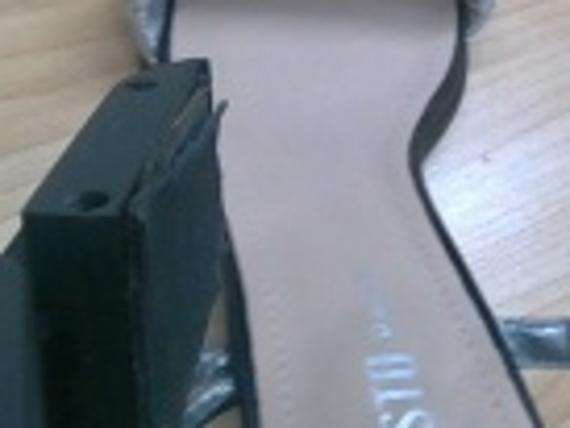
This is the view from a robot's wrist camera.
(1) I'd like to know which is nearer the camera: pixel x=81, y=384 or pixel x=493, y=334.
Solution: Depth-wise, of pixel x=81, y=384 and pixel x=493, y=334, the nearer is pixel x=81, y=384.
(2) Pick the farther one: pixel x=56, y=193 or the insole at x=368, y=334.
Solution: Ranking pixel x=56, y=193 and the insole at x=368, y=334 by depth, the farther comes out as the insole at x=368, y=334.
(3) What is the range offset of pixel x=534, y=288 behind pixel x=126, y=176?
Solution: From the viewpoint, pixel x=534, y=288 is farther than pixel x=126, y=176 by approximately 0.140 metres.
